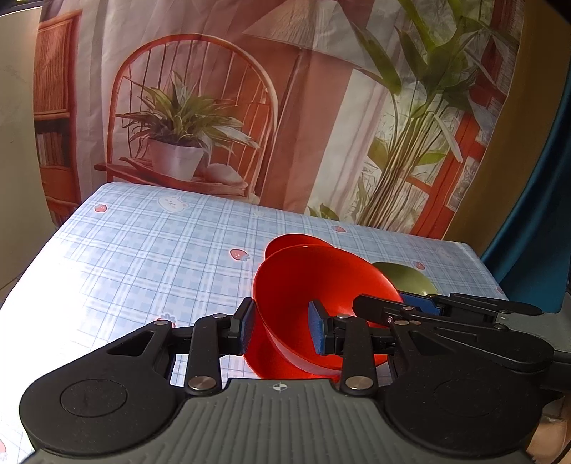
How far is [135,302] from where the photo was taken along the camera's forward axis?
0.268 metres

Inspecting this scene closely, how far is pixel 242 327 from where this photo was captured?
104 millimetres

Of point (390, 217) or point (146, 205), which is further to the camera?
point (390, 217)

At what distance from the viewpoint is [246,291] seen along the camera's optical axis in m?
0.325

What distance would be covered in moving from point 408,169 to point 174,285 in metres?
0.503

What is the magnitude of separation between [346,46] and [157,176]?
0.479 meters

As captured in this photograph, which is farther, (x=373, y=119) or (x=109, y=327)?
(x=373, y=119)

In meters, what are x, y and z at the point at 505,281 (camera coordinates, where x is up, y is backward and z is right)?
(-0.116, -0.537, 0.619)

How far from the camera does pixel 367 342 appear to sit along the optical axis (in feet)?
0.265

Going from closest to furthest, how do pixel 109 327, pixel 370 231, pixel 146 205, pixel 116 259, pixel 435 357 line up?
1. pixel 435 357
2. pixel 109 327
3. pixel 116 259
4. pixel 146 205
5. pixel 370 231

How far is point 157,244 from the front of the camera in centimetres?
35.2

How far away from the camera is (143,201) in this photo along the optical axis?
424mm

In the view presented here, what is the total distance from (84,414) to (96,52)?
2.180ft

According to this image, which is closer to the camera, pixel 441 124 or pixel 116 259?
pixel 116 259

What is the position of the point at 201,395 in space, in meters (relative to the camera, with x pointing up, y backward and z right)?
(-0.038, -0.056, -0.019)

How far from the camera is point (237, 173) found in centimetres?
55.5

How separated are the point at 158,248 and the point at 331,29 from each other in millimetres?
467

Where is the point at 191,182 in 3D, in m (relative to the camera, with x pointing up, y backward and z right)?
(0.124, -0.561, -0.193)

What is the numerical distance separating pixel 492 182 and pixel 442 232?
19.6 cm

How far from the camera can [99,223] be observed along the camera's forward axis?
1.151 ft

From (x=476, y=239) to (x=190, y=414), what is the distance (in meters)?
0.823

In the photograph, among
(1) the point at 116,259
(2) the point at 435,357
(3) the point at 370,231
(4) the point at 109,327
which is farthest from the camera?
(3) the point at 370,231

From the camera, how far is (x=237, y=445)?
1.58 inches
